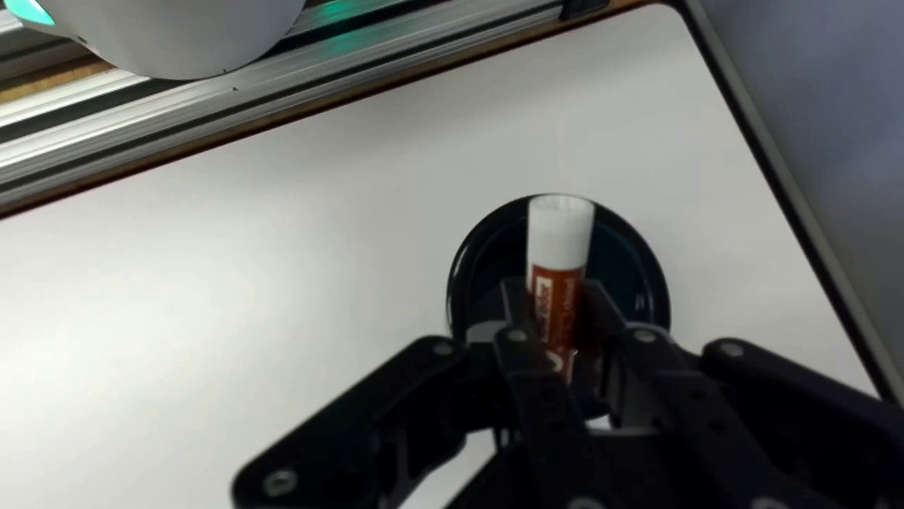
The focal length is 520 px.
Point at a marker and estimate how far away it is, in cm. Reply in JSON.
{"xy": [559, 233], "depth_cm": 14.4}
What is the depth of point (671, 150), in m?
0.35
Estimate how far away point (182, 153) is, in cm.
33.0
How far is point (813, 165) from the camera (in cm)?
111.9
